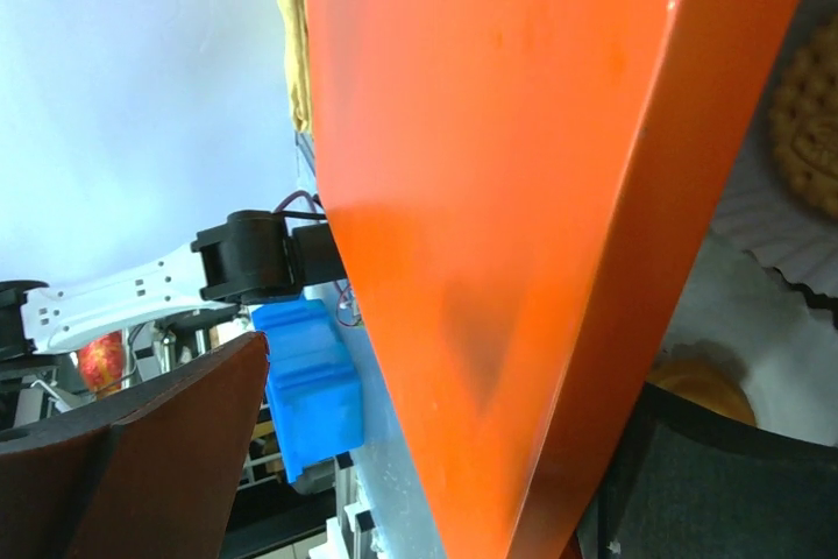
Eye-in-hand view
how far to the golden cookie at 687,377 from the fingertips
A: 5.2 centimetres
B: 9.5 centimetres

B

